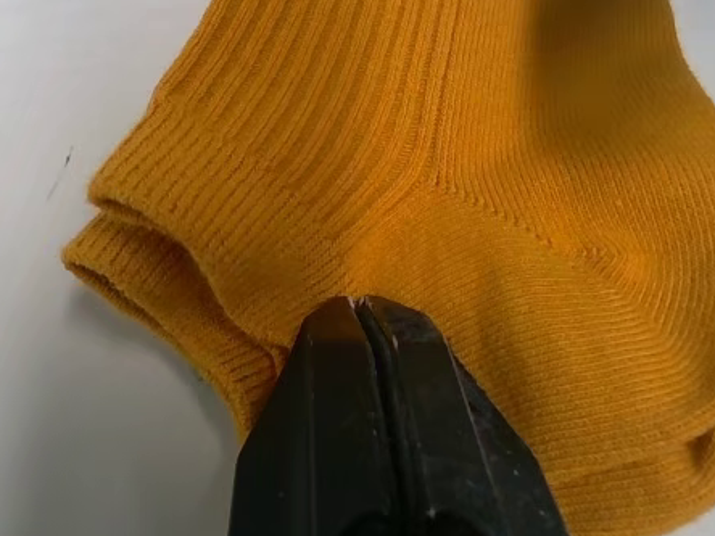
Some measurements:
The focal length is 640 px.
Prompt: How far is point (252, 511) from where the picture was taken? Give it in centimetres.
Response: Roughly 6.0 cm from the viewpoint.

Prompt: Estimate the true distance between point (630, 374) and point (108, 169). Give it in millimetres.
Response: They're about 74 mm apart.

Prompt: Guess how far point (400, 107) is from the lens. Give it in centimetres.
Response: The depth is 10.5 cm.

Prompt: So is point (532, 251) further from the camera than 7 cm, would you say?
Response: yep

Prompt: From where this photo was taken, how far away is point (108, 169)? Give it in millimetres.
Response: Its depth is about 79 mm.

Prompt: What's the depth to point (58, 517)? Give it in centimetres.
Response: Around 9.1 cm.

